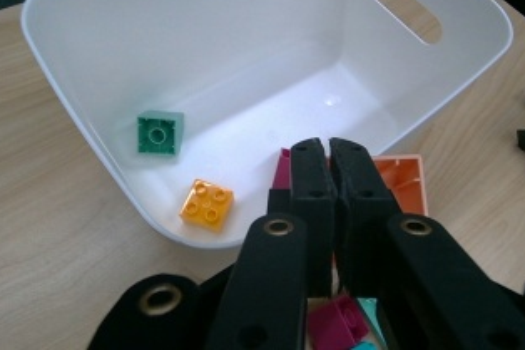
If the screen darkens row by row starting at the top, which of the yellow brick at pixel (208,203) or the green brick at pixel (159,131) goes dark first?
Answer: the green brick
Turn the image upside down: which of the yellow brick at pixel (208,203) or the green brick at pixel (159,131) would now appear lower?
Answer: the green brick
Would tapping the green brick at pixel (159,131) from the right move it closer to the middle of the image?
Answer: no
